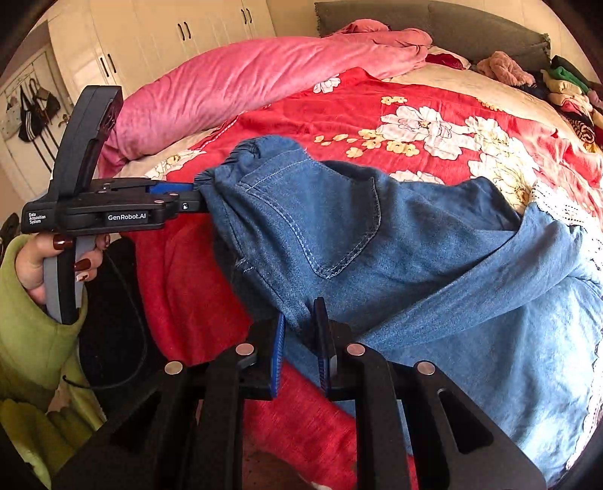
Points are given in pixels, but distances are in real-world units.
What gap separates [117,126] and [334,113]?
50.7 cm

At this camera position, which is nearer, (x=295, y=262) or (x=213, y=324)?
(x=295, y=262)

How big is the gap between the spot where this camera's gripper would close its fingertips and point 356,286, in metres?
0.045

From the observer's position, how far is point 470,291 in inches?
4.86

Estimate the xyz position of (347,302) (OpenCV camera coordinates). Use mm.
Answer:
(32, 37, 150)

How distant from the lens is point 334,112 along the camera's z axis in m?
0.357

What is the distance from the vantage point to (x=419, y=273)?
140mm

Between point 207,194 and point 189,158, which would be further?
point 189,158

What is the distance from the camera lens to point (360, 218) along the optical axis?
174 millimetres

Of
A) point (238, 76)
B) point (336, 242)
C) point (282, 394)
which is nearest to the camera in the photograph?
point (282, 394)

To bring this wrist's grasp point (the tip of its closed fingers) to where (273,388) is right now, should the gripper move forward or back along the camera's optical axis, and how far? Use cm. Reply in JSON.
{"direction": "back", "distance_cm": 6.4}

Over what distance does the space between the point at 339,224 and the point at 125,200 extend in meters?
0.158

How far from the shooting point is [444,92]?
37.2 centimetres

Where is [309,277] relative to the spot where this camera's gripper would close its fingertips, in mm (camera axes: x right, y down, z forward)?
(6, -17, 18)

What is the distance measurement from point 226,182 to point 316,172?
0.084 metres

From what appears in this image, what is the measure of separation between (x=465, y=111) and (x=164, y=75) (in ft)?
2.248

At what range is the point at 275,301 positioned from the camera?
4.76 inches

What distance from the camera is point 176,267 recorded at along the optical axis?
0.224m

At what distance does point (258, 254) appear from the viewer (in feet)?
0.434

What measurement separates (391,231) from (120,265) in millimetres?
322

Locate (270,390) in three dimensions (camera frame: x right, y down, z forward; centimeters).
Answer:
(-0.9, 4.5, 6.3)

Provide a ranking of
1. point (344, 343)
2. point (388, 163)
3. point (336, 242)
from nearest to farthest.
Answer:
point (344, 343) < point (336, 242) < point (388, 163)

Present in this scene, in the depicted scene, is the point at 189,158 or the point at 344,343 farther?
the point at 189,158

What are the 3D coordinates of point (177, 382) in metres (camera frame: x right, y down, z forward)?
(-0.039, 0.043, 0.058)

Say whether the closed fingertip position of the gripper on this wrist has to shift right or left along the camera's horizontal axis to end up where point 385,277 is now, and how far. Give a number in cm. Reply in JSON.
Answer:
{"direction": "right", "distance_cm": 5.7}

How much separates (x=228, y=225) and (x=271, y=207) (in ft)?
0.104

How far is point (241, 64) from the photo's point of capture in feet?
1.419
